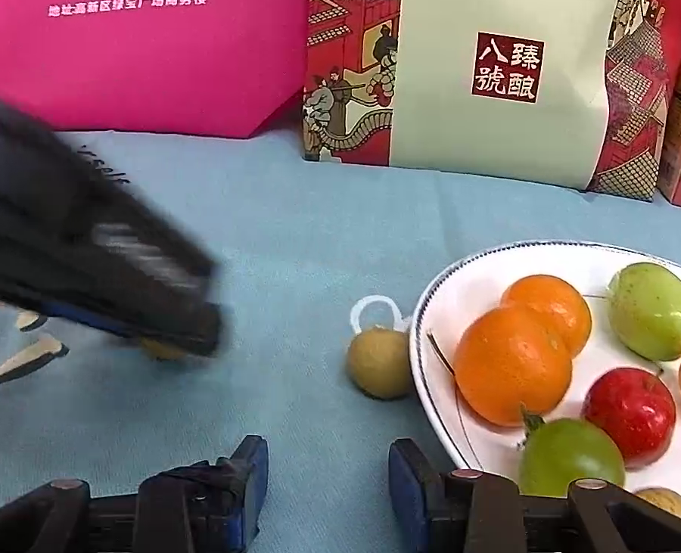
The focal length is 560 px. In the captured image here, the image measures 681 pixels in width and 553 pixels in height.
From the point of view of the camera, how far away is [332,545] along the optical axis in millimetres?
138

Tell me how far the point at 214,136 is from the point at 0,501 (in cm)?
30.4

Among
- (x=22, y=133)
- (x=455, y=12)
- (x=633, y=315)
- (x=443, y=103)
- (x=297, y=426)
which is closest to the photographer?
(x=22, y=133)

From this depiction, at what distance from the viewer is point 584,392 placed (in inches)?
7.62

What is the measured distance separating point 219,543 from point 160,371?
0.347ft

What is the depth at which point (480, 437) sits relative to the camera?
0.541 feet

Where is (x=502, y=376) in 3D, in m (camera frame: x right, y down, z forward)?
(0.048, 0.029, 0.162)

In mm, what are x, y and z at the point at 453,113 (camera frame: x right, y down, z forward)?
(70, -102, 335)

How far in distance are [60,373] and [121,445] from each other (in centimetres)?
4.3

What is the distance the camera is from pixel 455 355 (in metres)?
0.178

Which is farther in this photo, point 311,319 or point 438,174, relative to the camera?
point 438,174

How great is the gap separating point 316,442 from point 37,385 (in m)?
0.099

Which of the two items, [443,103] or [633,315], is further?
[443,103]

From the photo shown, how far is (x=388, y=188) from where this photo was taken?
1.101 feet

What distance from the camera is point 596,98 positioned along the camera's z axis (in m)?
0.316

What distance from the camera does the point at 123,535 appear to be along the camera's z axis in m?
0.081

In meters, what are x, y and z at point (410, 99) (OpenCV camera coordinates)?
(0.043, -0.110, 0.336)

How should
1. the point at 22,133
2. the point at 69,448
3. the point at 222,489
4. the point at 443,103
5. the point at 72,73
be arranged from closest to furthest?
the point at 22,133 → the point at 222,489 → the point at 69,448 → the point at 443,103 → the point at 72,73

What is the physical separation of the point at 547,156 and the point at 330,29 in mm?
158

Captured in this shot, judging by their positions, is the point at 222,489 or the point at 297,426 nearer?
the point at 222,489

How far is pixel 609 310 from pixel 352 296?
4.35 inches

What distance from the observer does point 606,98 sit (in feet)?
1.041

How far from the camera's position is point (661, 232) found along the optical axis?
1.060ft
